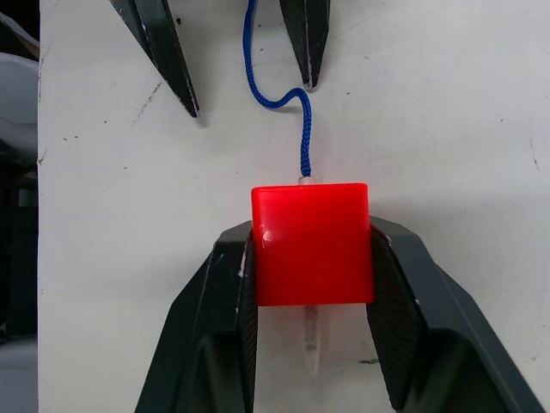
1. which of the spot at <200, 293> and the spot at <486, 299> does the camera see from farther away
spot at <486, 299>
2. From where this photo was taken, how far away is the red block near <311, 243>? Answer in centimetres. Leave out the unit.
8.2
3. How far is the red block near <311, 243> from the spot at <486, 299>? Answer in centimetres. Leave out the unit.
5.9
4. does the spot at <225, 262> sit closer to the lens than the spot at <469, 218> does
yes
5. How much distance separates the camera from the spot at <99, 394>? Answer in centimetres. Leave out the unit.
10.1
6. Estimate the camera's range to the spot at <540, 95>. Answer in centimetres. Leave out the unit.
11.1
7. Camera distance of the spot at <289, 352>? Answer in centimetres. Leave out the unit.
9.7
